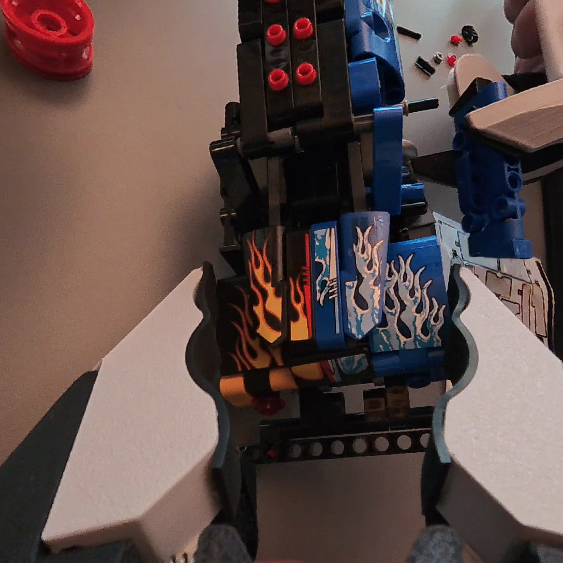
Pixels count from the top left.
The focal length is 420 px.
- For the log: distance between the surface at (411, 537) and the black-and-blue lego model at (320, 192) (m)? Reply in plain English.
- My estimate is 0.160 m.
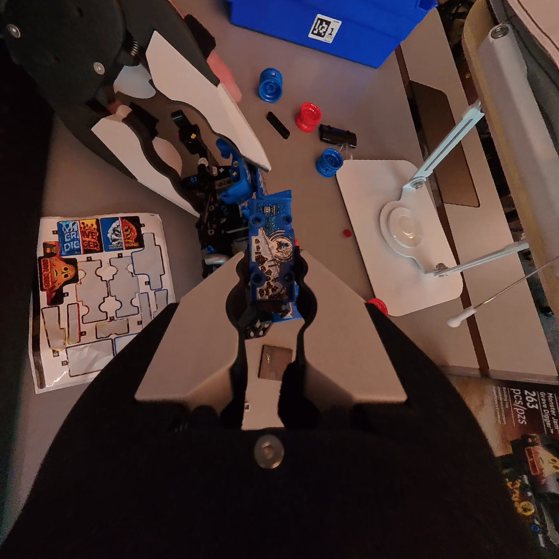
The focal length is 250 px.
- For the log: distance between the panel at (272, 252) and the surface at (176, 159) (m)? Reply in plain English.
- My estimate is 0.160 m.
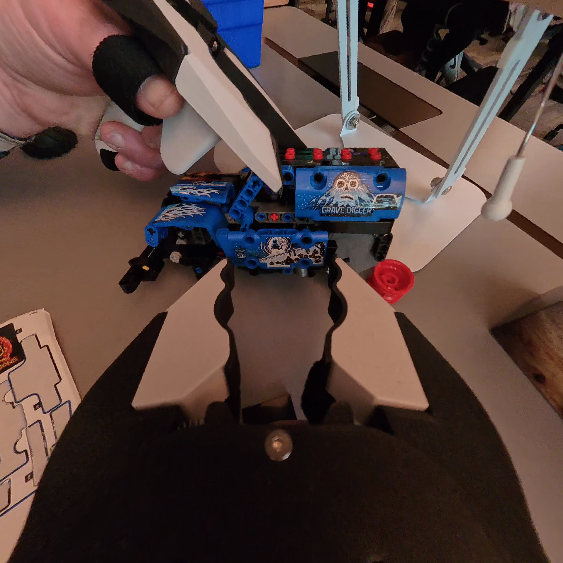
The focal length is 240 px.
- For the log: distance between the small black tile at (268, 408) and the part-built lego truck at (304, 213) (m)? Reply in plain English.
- My estimate is 0.121 m.
